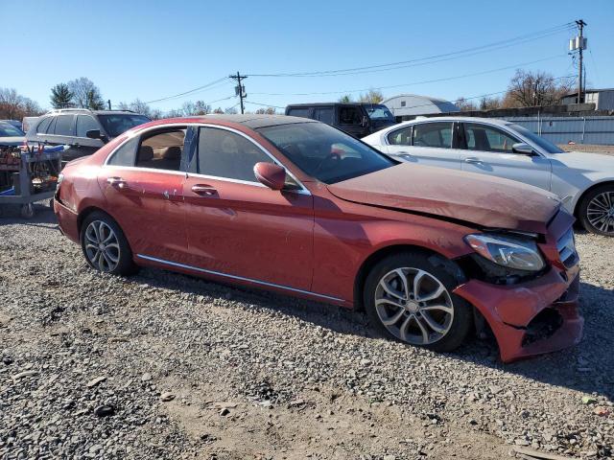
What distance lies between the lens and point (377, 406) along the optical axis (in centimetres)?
299

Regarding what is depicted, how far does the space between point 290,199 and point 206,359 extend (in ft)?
4.30

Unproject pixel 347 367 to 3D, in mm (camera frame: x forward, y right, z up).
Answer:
(3436, 270, -910)

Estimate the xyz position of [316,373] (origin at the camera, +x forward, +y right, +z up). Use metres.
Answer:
(3.38, 0.06, -0.93)

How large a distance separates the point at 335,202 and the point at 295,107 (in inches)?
491

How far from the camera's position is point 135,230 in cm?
496

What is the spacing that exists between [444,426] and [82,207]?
416cm

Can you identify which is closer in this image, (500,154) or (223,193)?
(223,193)

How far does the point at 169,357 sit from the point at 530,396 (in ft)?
7.73

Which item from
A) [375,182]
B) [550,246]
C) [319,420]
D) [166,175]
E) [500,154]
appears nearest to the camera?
[319,420]

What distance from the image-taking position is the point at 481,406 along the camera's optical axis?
2.98 metres

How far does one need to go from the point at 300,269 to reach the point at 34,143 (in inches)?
374

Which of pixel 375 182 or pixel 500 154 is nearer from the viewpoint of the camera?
pixel 375 182

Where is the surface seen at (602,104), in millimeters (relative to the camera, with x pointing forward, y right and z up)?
(47500, 26971, 11446)

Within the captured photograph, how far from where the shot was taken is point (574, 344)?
3.38m

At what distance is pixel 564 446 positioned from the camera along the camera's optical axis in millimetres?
2619

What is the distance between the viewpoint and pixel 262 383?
3264 millimetres

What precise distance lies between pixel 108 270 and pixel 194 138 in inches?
68.5

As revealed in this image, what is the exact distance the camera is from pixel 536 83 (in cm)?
6806

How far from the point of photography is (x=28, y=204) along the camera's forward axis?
8945 mm

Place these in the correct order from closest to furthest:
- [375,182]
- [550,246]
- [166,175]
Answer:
[550,246]
[375,182]
[166,175]

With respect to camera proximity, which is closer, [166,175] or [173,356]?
[173,356]

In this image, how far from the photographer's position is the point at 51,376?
11.2 feet
